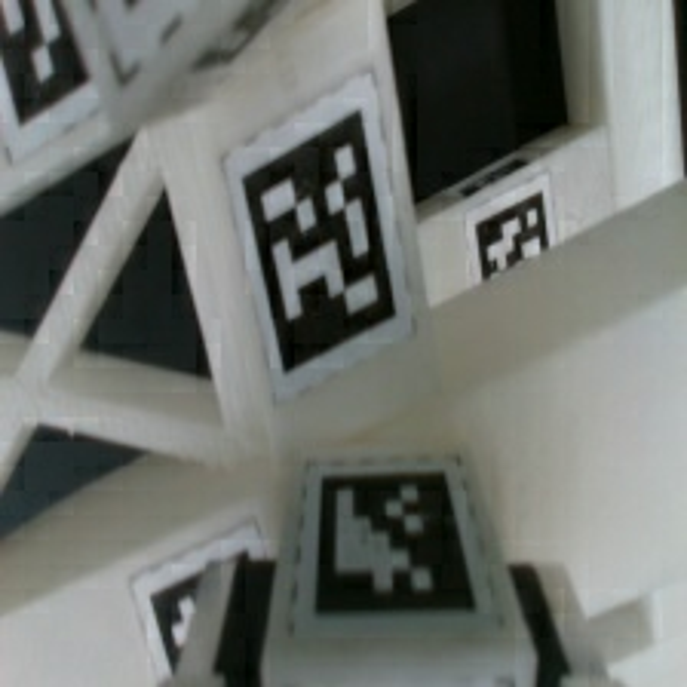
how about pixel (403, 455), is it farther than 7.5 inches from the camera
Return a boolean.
false

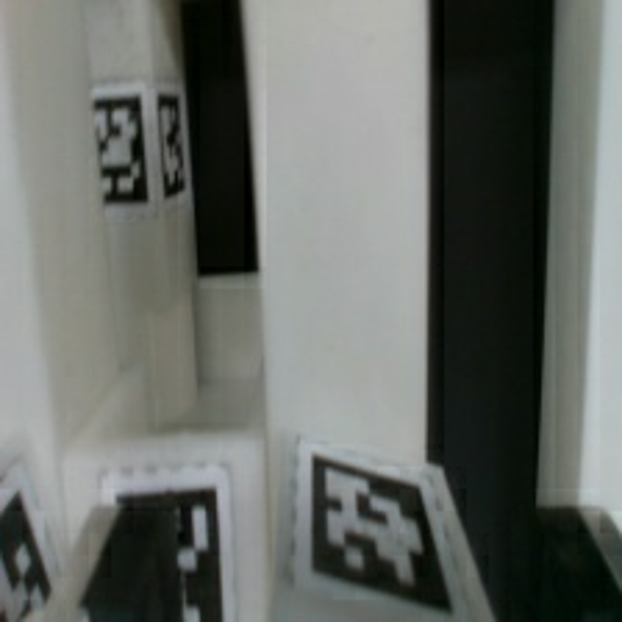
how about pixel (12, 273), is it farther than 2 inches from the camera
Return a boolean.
true

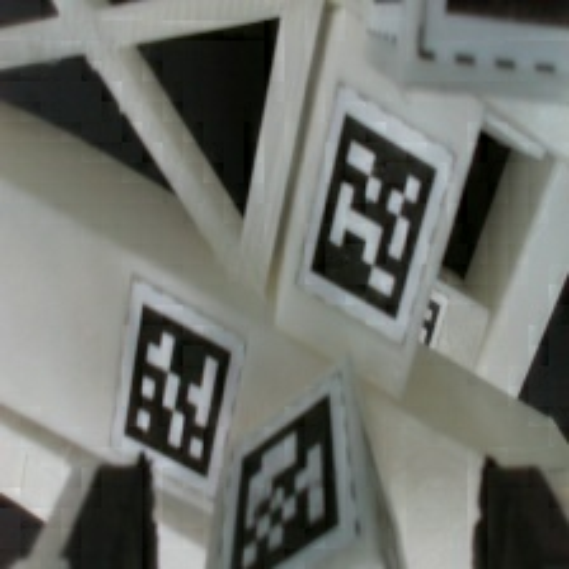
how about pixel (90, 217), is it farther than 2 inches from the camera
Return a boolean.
true

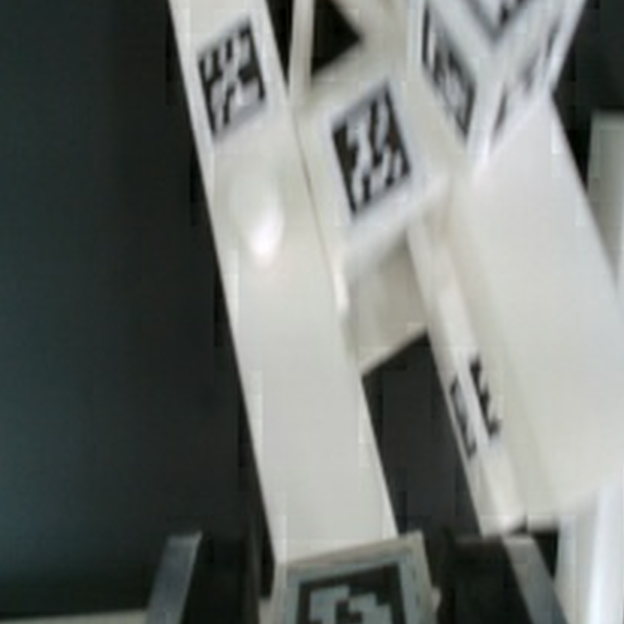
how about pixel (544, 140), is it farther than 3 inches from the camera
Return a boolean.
true

